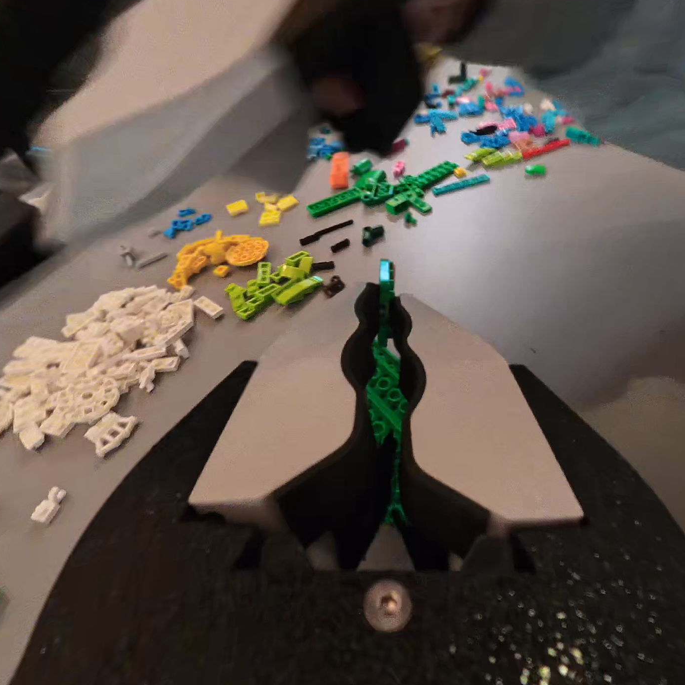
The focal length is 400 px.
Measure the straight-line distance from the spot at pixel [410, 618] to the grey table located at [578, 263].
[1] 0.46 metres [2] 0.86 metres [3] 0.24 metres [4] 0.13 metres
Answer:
[3] 0.24 metres
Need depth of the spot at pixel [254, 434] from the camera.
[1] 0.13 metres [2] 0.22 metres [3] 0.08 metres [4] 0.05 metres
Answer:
[3] 0.08 metres
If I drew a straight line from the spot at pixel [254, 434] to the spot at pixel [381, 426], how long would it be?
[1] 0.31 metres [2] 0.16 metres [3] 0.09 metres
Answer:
[3] 0.09 metres
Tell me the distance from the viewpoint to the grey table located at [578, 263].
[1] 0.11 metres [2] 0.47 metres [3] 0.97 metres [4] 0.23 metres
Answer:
[4] 0.23 metres
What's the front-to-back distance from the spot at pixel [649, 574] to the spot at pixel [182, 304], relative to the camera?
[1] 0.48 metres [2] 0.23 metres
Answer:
[2] 0.23 metres
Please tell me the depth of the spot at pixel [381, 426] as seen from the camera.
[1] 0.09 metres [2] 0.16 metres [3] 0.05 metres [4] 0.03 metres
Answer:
[2] 0.16 metres
